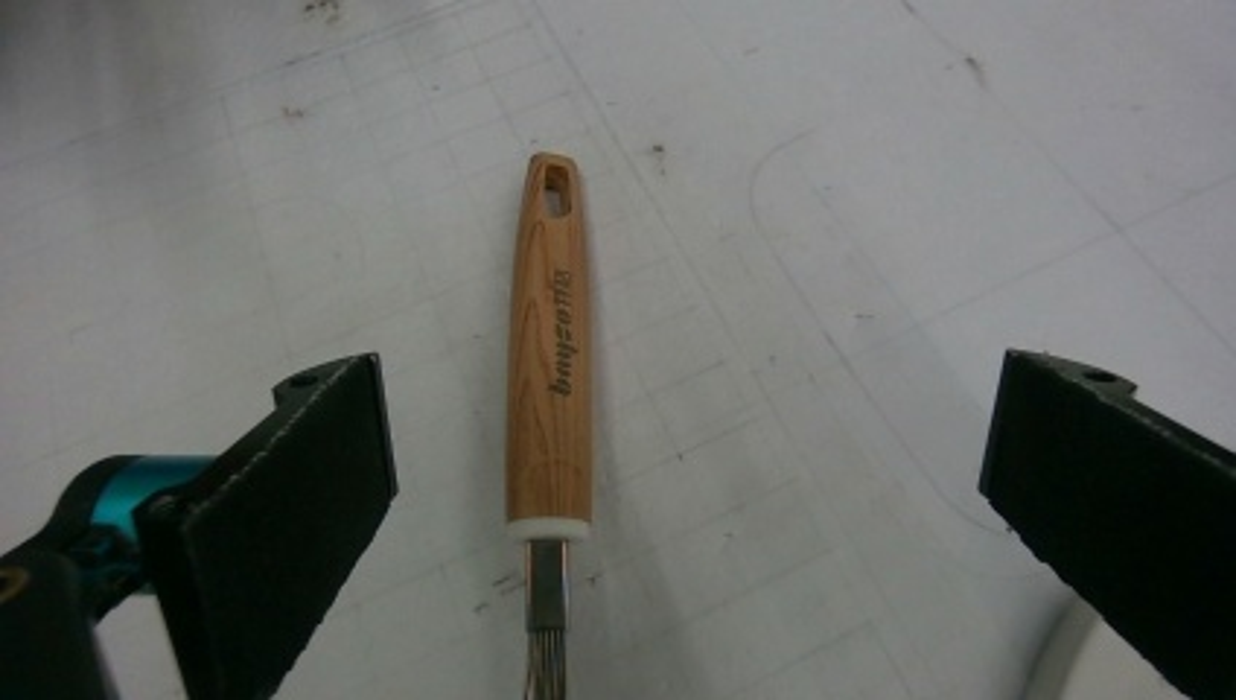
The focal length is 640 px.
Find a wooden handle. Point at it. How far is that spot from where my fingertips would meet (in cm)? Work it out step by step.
Where the fingertips would meet: at (667, 386), depth ≈ 11.2 cm
Wooden handle: at (552, 325), depth ≈ 17.4 cm
Ahead = object depth − fingertip depth = 17.4 − 11.2 = 6.2 cm
Right of the fingertips ≈ -2.6 cm
Down from the fingertips ≈ -1.3 cm
Total distance = √(ahead² + right² + down²) = √(6.2² + (-2.6)² + (-1.3)²) = 6.8 cm
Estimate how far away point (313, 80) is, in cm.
24.3
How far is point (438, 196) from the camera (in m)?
0.218
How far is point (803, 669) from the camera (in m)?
0.156
